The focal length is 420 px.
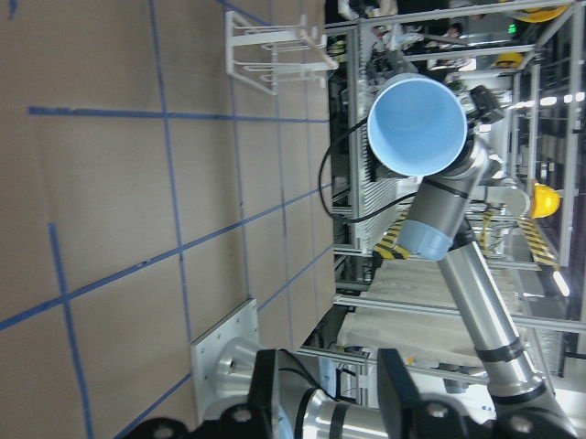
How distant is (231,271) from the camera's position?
861 mm

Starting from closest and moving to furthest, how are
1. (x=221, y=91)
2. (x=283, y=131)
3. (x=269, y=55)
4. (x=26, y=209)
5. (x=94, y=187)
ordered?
1. (x=26, y=209)
2. (x=94, y=187)
3. (x=221, y=91)
4. (x=269, y=55)
5. (x=283, y=131)

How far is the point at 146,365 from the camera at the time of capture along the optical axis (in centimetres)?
66.6

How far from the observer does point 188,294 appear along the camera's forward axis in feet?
2.436

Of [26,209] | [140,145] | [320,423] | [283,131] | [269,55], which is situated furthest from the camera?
[283,131]

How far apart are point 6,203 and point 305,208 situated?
0.772 m

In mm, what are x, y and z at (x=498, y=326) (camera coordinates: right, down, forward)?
(318, 170, 667)

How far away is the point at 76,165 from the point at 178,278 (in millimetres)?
263

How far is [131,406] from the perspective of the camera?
25.35 inches

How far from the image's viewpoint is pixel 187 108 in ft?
2.286

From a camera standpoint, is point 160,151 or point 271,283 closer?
point 160,151

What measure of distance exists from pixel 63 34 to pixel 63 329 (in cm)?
35.9

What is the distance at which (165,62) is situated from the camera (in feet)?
2.113

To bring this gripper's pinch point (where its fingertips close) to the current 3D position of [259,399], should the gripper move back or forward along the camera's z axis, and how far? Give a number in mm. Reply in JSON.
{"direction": "back", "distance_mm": 39}

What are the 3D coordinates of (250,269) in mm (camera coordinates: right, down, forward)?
(-102, 111, 928)

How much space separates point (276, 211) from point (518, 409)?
0.615m

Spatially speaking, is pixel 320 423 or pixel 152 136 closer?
pixel 152 136

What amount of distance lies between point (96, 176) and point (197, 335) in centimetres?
35.8

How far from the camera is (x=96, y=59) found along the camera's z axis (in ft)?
1.766

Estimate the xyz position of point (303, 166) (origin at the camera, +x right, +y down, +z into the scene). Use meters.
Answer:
(0.017, -0.138, 1.122)

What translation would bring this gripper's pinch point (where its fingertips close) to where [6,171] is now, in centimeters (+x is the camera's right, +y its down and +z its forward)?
(-32.3, -10.9, 29.2)

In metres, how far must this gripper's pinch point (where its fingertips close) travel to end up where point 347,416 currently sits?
0.601

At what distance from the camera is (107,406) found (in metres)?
0.604

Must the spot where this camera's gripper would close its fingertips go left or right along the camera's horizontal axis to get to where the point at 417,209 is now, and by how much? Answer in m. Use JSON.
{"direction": "right", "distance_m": 0.168}

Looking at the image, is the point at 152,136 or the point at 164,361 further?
the point at 164,361

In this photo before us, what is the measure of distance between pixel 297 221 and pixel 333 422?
0.540m

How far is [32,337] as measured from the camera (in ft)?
1.624
